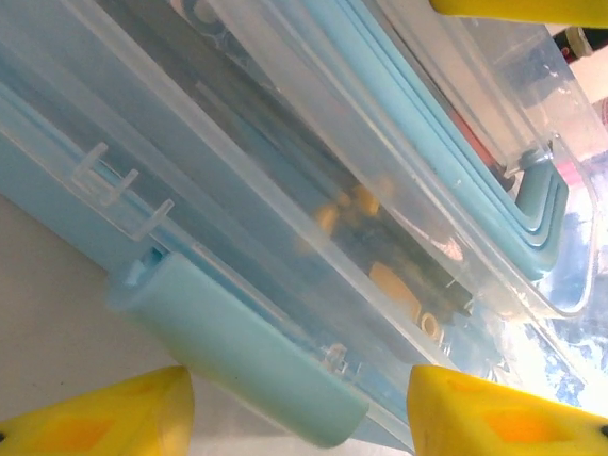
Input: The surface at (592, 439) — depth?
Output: I'd say 6.1 centimetres.
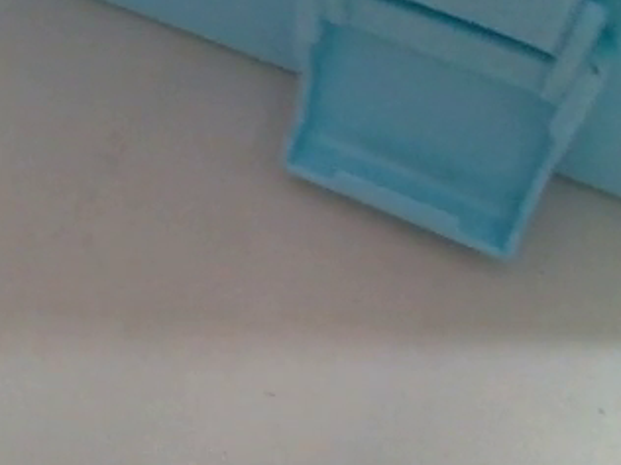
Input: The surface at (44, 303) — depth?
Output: I'd say 15.1 centimetres.
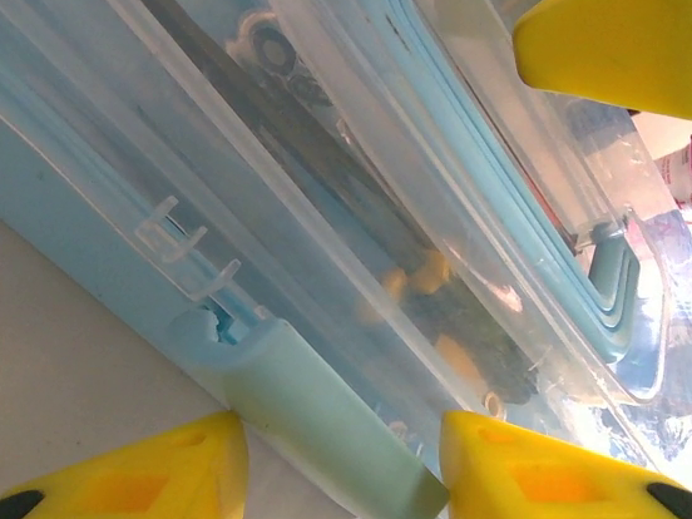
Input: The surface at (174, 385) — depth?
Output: I'd say 17.0 centimetres.
